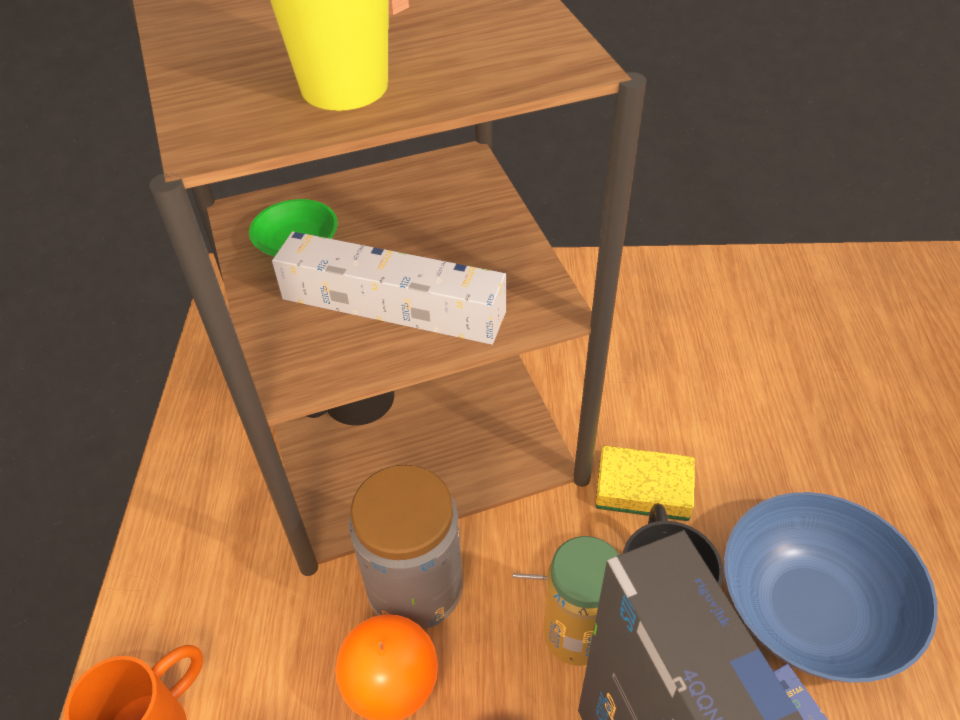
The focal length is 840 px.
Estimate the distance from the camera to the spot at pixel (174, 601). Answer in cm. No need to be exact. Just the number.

78

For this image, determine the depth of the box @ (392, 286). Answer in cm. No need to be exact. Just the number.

66

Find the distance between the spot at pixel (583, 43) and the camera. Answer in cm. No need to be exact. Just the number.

55

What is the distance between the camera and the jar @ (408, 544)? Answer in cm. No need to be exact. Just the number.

65

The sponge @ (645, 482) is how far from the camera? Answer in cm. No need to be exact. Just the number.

82

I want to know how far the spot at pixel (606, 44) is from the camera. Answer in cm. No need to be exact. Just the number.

266

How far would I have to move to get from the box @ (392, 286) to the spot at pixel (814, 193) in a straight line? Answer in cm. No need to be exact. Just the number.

179

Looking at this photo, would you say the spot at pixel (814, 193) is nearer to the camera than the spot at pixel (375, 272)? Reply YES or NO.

NO

